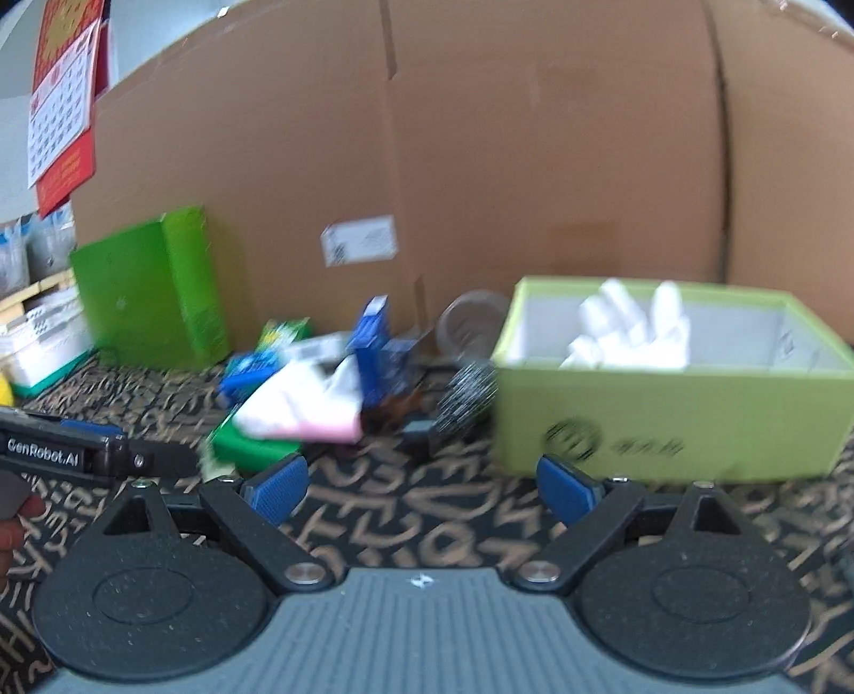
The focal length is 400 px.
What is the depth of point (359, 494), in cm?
25.7
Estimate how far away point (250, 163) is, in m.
0.39
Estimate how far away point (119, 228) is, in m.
0.48
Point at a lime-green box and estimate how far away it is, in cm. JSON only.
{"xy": [641, 425], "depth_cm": 20.6}
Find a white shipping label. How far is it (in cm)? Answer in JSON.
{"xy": [363, 239], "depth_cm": 40.7}
